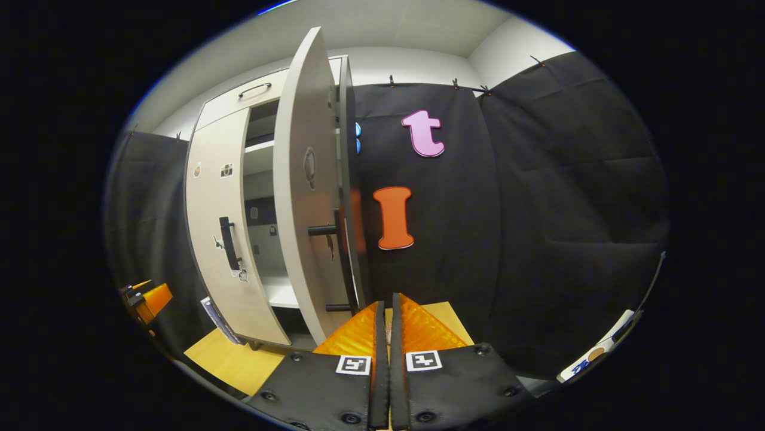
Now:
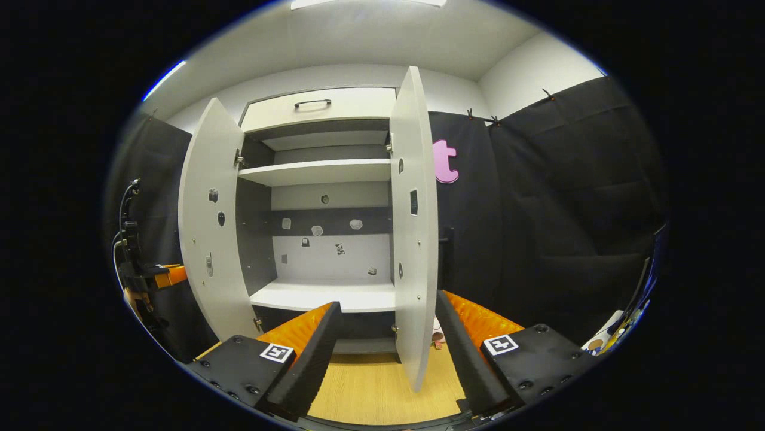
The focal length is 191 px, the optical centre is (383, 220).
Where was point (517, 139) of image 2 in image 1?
[511, 108]
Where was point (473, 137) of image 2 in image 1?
[459, 107]
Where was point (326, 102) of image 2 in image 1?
[266, 85]
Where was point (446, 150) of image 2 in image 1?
[427, 121]
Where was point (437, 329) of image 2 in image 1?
hidden
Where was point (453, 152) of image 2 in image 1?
[436, 123]
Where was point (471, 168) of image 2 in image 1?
[459, 140]
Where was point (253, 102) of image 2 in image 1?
[210, 100]
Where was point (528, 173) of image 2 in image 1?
[526, 143]
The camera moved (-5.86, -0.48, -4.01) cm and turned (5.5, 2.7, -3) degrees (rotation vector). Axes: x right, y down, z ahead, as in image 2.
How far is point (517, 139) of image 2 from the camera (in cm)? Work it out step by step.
In image 1: (511, 108)
Lens distortion: too large to triangulate
Estimated depth ~ 34.2 cm
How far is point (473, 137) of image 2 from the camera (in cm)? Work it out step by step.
In image 1: (459, 107)
Lens distortion: too large to triangulate
Estimated depth ~ 40.7 cm
